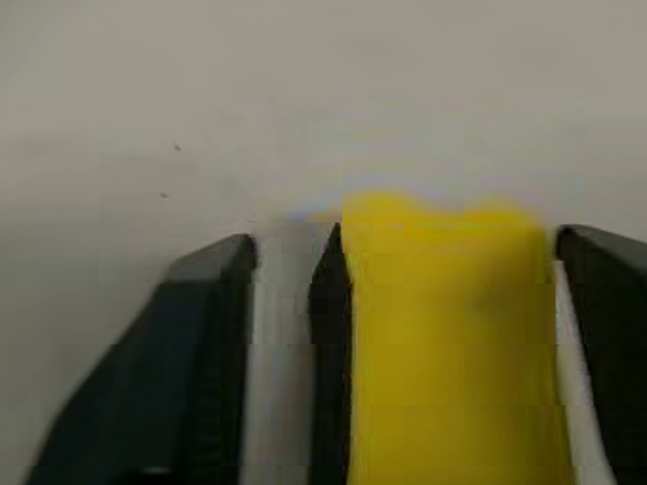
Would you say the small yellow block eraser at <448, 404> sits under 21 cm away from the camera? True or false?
true
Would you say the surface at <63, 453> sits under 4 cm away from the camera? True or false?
false
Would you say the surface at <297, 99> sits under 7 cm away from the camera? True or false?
false
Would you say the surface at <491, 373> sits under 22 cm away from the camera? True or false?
true
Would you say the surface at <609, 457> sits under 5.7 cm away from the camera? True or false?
false
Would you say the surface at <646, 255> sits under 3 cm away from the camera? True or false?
false
